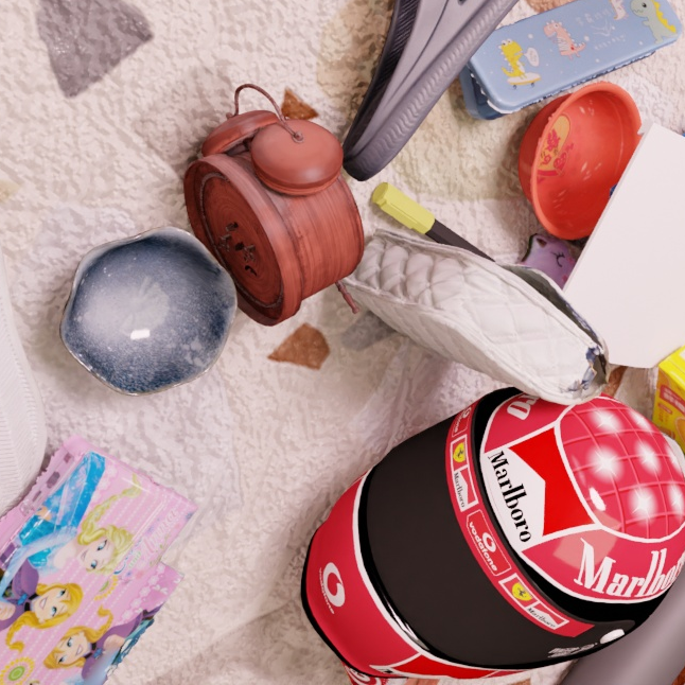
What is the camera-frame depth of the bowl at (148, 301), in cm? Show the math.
Opposite edges: (63, 311), (236, 311)
Physical size across the line of sight ~ 11.4 cm
Size in the image = 236 - 63 = 173 px
Focal length ~ 970 px
Distance = focal length * physical size / size in the image = 970 * 11.4 / 173 = 63.9 cm
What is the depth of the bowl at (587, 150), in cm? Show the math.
Opposite edges: (621, 87), (545, 230)
Physical size across the line of sight ~ 13.3 cm
Size in the image = sqrt((621 - 545)**2 + (230 - 87)**2) = 162 px
Distance = focal length * physical size / size in the image = 970 * 13.3 / 162 = 79.6 cm
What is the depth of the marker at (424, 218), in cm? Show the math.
Opposite edges: (381, 182), (491, 260)
Physical size across the line of sight ~ 10.6 cm
Size in the image = sqrt((491 - 381)**2 + (260 - 182)**2) = 135 px
Distance = focal length * physical size / size in the image = 970 * 10.6 / 135 = 76.2 cm
